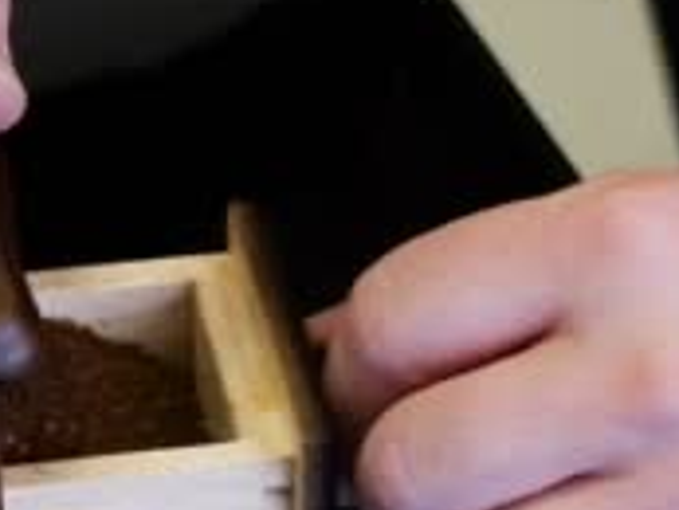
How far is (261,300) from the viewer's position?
803 millimetres

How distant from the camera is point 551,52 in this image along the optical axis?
1453 mm

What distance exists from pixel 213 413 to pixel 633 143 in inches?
25.5

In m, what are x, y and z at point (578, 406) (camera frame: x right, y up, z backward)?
(0.07, -0.04, -0.78)

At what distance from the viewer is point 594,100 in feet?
4.75

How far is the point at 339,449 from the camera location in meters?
0.81

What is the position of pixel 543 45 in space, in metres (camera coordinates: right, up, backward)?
(0.11, 0.11, -1.45)

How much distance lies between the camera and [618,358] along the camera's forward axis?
0.78 metres

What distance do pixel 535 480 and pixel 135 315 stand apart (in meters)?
0.13

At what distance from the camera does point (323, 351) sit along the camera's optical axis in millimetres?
833

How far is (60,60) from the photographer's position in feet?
3.34

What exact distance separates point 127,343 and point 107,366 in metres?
0.02

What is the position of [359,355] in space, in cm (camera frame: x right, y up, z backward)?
(1, -3, -81)

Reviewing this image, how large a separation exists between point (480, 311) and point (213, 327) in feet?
0.25

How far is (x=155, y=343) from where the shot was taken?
2.71ft

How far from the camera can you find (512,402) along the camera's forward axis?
2.55 ft

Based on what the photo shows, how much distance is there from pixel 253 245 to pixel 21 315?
0.48 feet
